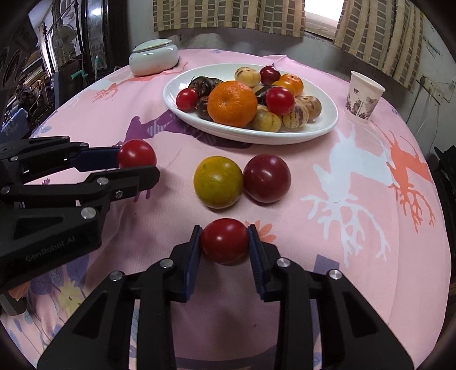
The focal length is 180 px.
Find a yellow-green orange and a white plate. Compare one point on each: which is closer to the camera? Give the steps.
Yellow-green orange: pixel (217, 178), depth ≈ 12.0 cm
White plate: pixel (224, 71), depth ≈ 28.8 cm
Comparison: 12.0 < 28.8
Closer to the camera: yellow-green orange
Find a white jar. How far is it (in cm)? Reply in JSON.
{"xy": [152, 57], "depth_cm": 31.4}
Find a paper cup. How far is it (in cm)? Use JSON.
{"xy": [360, 102], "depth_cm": 21.0}
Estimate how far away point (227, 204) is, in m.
0.127
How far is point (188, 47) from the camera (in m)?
0.870
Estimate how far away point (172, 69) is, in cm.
36.5
